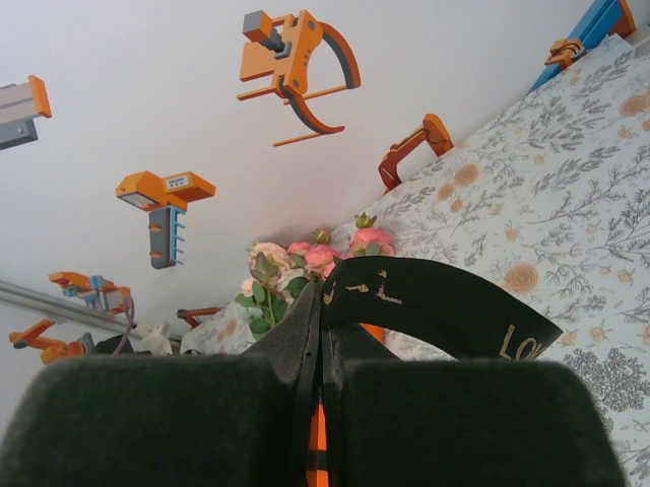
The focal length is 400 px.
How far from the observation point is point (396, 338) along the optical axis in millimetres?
598

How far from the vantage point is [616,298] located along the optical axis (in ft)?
1.386

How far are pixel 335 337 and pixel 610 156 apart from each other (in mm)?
543

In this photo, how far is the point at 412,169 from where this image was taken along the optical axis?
0.724 meters

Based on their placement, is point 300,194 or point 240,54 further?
point 300,194

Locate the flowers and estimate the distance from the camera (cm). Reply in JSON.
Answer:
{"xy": [315, 259], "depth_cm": 71.0}

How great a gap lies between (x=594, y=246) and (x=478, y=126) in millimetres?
290

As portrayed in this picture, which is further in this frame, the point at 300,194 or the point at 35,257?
the point at 35,257

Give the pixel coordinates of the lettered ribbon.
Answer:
(437, 294)

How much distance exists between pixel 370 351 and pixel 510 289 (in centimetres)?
48.1

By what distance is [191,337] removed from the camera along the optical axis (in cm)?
104.2

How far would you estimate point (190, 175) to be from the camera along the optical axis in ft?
2.275

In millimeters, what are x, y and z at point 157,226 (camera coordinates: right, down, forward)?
(-334, -30, 785)

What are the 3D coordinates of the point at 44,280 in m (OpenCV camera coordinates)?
(-0.625, 0.085, 0.874)

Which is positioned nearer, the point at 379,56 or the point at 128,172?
the point at 379,56

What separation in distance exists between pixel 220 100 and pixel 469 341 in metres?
0.559

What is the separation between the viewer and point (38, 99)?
0.567 meters

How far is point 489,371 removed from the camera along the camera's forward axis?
0.034 m

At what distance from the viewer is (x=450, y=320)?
0.436 ft
